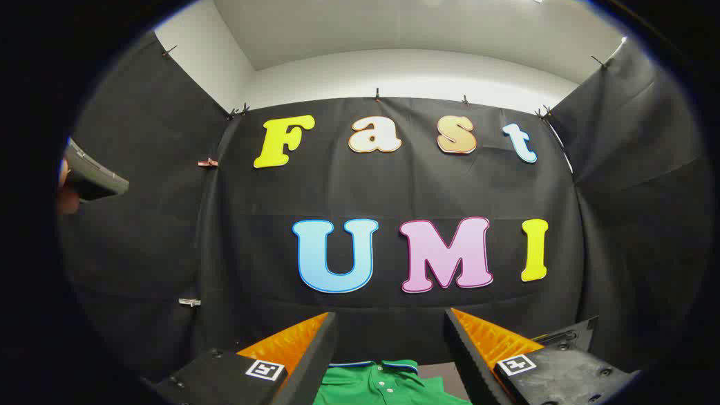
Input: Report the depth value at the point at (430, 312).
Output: Approx. 0.690 m
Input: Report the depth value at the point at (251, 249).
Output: Approx. 0.795 m
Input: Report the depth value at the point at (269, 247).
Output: Approx. 0.796 m
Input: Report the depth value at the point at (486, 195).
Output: Approx. 0.811 m
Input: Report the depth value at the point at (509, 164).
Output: Approx. 0.849 m
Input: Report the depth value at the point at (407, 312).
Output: Approx. 0.698 m
